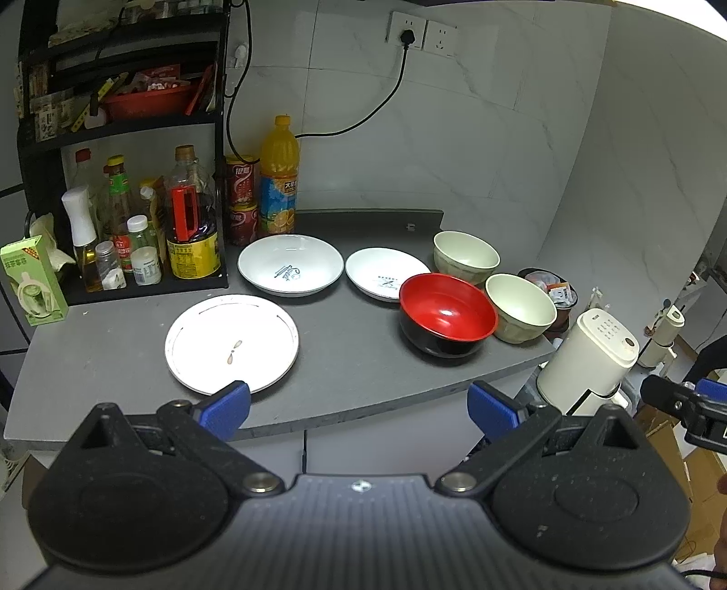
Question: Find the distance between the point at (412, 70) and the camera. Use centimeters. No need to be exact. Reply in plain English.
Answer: Seen from the camera, the point at (412, 70) lies at a depth of 61 cm.

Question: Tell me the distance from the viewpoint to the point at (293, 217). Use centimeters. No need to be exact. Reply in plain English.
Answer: Along the camera's viewing axis, the point at (293, 217) is 68 cm out.

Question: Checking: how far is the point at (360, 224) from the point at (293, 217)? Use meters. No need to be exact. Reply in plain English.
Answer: The straight-line distance between the point at (360, 224) and the point at (293, 217) is 0.19 m.

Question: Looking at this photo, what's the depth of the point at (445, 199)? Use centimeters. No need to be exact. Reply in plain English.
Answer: The range from the camera to the point at (445, 199) is 87 cm.

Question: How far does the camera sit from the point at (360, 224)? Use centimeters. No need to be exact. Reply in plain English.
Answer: The estimated depth of the point at (360, 224) from the camera is 81 cm.

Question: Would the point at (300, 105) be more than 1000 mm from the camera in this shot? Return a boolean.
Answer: false

